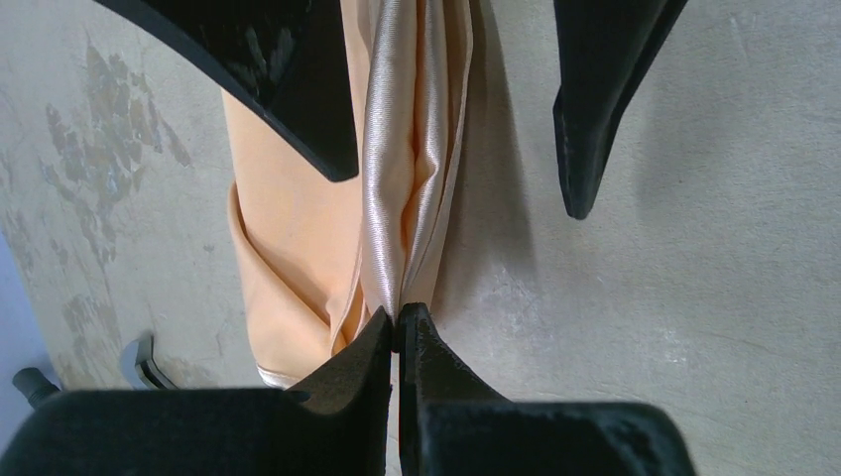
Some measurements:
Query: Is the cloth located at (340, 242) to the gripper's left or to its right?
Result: From what I can see, left.
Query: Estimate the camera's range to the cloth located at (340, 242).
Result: It's about 20.3 centimetres away.
